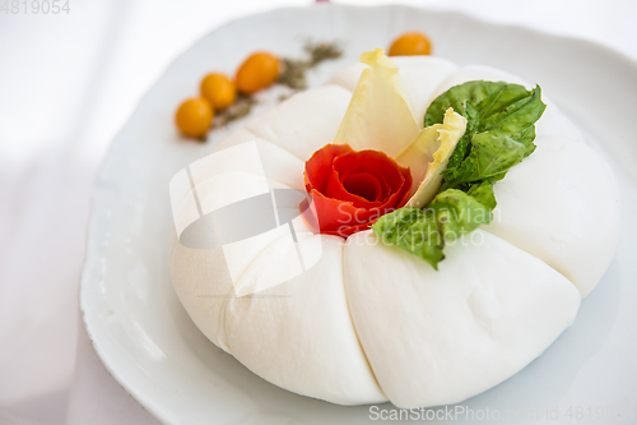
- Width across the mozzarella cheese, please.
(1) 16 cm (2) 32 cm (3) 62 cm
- 1
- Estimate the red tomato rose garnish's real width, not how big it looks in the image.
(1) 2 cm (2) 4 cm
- 2
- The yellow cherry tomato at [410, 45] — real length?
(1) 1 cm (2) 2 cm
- 2
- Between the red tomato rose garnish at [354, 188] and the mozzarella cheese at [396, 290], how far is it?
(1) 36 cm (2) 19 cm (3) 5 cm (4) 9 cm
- 3
